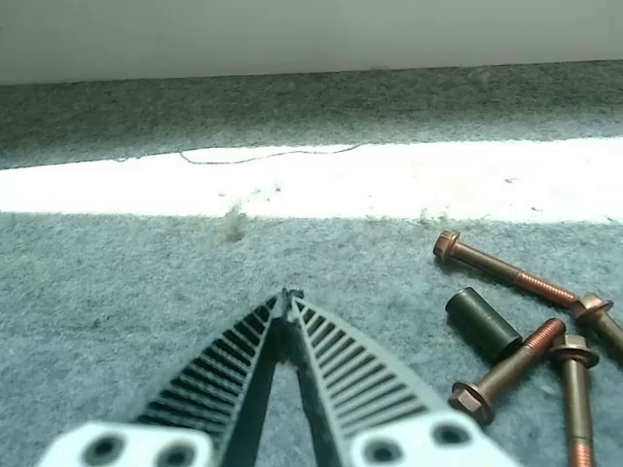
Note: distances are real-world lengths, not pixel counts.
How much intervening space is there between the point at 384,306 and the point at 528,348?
70 mm

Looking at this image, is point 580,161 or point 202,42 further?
point 202,42

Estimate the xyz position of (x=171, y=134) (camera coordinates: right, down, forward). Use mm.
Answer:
(-119, -83, 374)

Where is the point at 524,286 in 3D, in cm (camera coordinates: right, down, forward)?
(11.4, 2.9, 23.5)

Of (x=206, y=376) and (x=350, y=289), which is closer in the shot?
(x=206, y=376)

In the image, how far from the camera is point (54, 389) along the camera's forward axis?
0.710 ft

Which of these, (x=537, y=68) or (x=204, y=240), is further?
(x=537, y=68)

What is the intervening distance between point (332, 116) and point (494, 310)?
0.738ft

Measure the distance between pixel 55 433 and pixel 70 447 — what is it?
164mm

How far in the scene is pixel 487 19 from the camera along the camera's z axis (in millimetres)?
397

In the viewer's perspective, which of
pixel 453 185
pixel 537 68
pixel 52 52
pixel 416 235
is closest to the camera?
pixel 416 235

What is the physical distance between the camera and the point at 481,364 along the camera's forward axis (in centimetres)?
21.1

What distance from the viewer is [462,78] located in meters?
0.410

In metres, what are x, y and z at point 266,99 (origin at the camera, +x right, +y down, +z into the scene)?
(-0.042, -0.123, 0.406)

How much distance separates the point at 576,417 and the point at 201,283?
0.196 metres

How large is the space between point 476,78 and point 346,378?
388 millimetres

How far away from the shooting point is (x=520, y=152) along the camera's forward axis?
1.068 ft

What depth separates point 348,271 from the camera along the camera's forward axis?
0.256m

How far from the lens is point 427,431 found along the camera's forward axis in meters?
0.073

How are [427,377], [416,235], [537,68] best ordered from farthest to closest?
[537,68], [416,235], [427,377]

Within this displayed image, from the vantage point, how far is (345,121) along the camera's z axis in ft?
1.218

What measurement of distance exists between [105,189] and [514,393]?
296 millimetres

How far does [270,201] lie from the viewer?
0.304 meters
